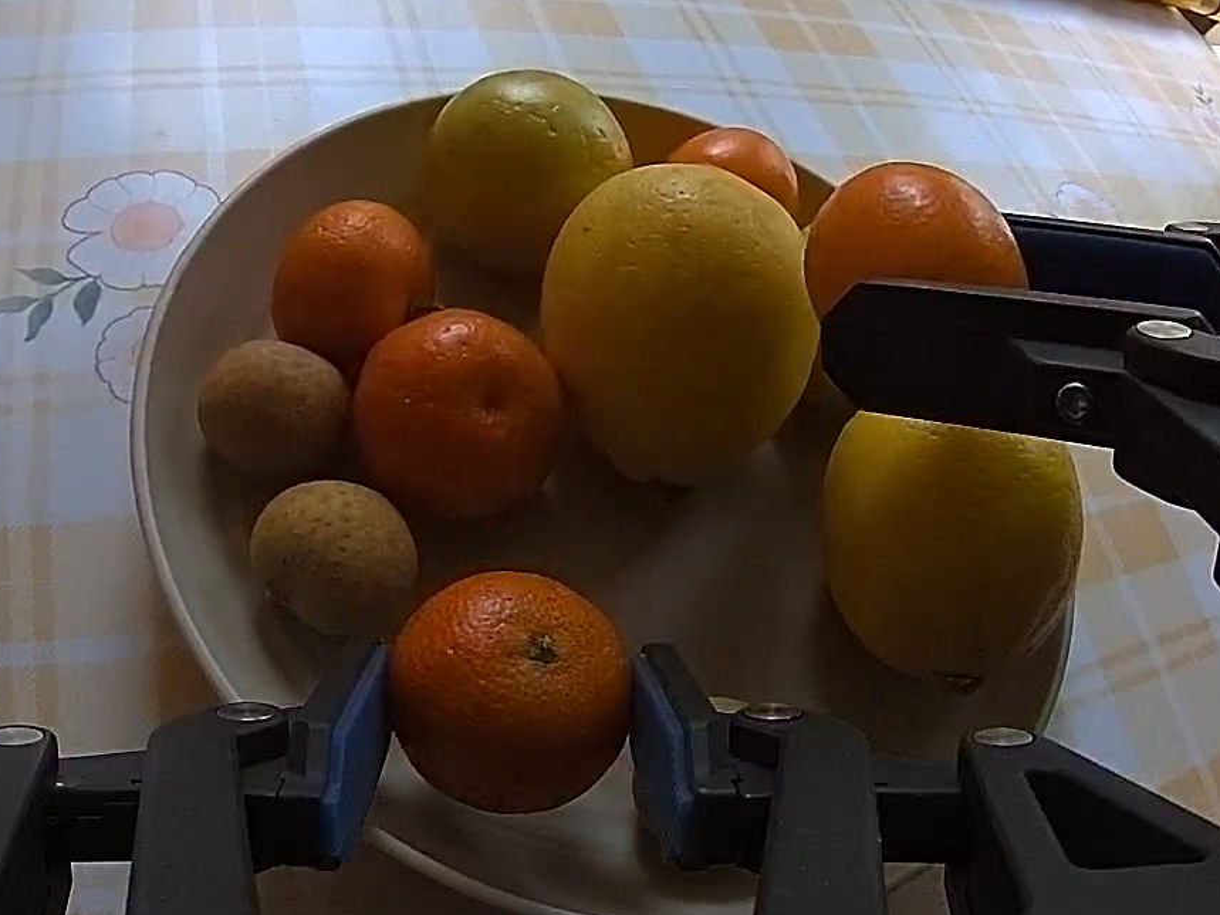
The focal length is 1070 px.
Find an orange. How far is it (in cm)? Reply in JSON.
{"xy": [512, 686], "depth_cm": 12.6}
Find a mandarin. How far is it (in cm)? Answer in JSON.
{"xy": [898, 219], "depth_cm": 15.5}
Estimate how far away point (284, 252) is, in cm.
20.3
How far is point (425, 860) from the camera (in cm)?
13.8
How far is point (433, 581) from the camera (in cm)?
19.8
